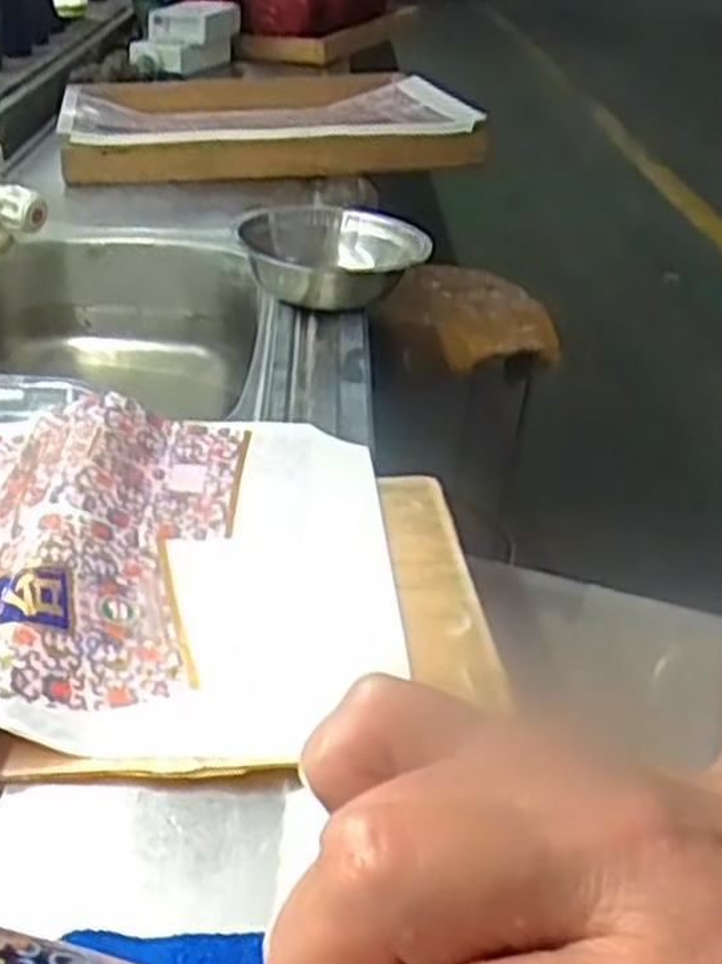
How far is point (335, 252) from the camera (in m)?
0.821
